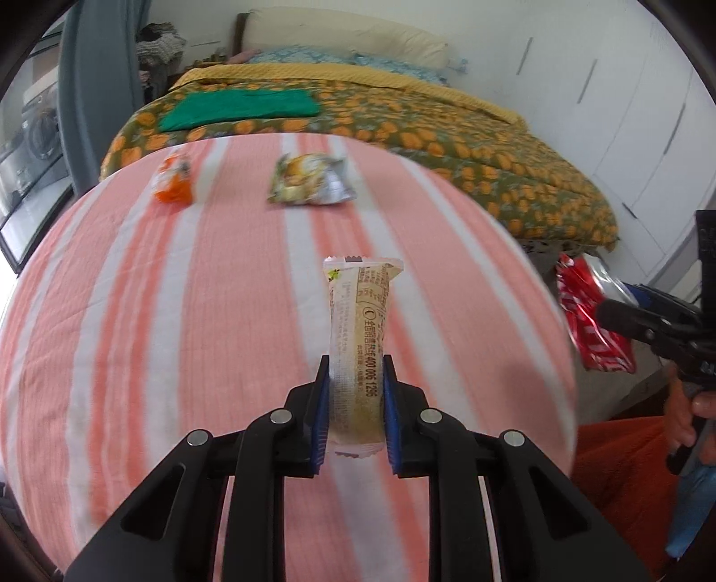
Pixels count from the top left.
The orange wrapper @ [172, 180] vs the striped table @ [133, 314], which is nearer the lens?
Looks like the striped table.

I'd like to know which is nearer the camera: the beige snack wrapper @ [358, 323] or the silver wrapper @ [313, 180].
Closer: the beige snack wrapper

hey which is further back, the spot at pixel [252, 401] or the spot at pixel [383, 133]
The spot at pixel [383, 133] is the more distant one.

